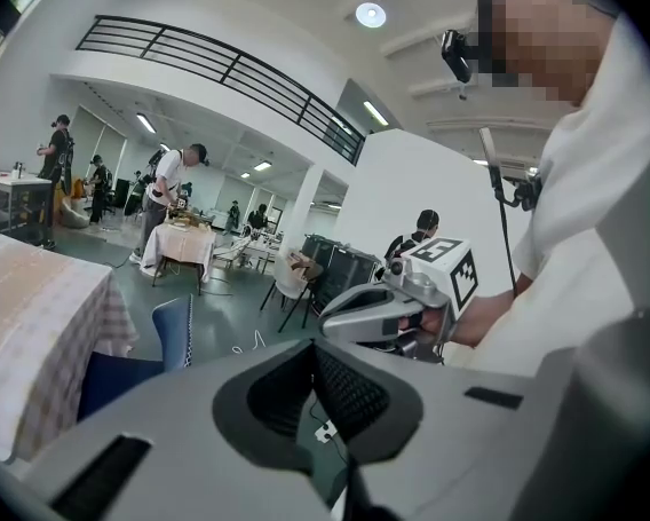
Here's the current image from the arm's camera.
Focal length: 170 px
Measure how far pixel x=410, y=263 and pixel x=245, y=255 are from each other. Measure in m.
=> ~3.42 meters
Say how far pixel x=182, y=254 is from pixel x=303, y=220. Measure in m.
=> ~2.21 meters
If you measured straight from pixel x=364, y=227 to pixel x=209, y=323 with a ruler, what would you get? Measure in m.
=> ~2.76 meters
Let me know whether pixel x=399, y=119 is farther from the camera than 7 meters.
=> No
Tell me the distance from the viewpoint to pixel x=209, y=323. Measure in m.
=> ~1.38 meters
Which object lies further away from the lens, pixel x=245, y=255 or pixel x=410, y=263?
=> Pixel x=245, y=255
